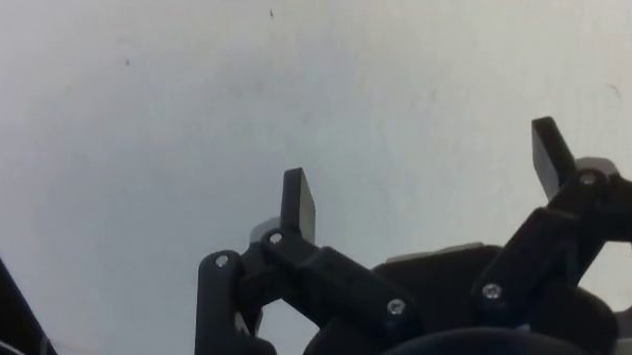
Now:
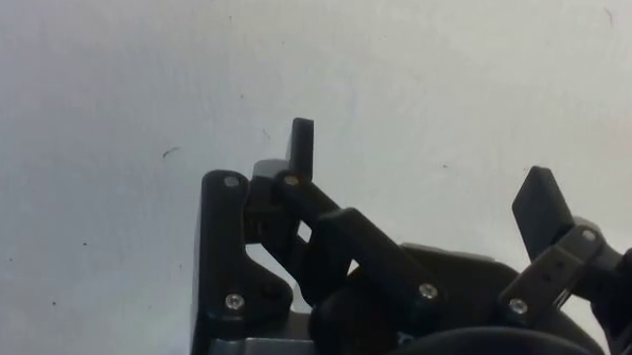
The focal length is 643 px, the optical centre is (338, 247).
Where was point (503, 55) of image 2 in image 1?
[517, 141]
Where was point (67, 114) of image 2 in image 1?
[164, 258]
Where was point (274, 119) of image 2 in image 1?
[326, 231]
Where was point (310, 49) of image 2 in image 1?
[341, 172]
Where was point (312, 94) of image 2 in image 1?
[353, 206]
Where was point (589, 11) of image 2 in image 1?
[591, 87]
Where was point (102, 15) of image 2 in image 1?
[171, 182]
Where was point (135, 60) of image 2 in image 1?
[204, 210]
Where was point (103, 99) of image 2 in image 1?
[187, 242]
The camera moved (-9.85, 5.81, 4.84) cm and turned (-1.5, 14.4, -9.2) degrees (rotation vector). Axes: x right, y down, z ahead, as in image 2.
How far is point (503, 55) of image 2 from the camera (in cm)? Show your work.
In image 1: (517, 141)
Lens distortion: small
With the camera's turn undone = (517, 141) rotated by (1.5, -14.4, 9.2) degrees = (367, 144)
Disparity in x = 367 − 503 = -136 px
Pixels from centre = 367 − 338 = 29 px
Depth = (focal length × move right − pixels from centre × move ahead) / disparity = (643 × (-9.85) − 29 × 4.84) / (-136) = (-6333.55 − 140.36) / (-136) = -6473.91 / (-136) = 47.6 cm
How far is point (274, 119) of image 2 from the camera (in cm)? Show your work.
In image 1: (326, 231)
Lens distortion: small
With the camera's turn undone = (326, 231) rotated by (1.5, -14.4, 9.2) degrees = (165, 198)
Disparity in x = 165 − 274 = -109 px
Pixels from centre = 165 − 338 = -173 px
Depth = (focal length × move right − pixels from centre × move ahead) / disparity = (643 × (-9.85) − (-173) × 4.84) / (-109) = (-6333.55 − (-837.32)) / (-109) = -5496.23 / (-109) = 50.4 cm
